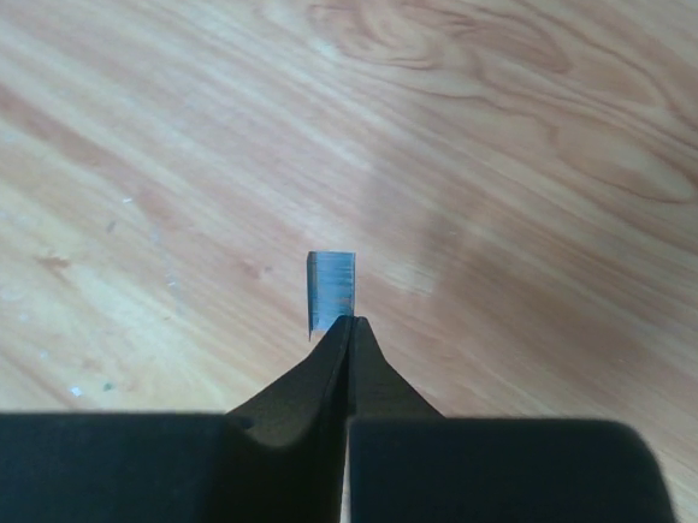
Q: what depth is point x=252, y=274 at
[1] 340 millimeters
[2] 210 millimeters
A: 2
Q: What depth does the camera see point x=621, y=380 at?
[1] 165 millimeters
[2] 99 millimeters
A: 1
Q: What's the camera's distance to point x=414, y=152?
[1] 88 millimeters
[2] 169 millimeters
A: 2
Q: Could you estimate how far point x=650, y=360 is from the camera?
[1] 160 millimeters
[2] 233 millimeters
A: 1
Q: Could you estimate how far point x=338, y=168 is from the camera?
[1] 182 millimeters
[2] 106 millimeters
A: 1
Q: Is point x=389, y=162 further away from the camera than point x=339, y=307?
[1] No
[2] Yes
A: 2
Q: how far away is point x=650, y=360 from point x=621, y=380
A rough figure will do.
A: 11 millimeters
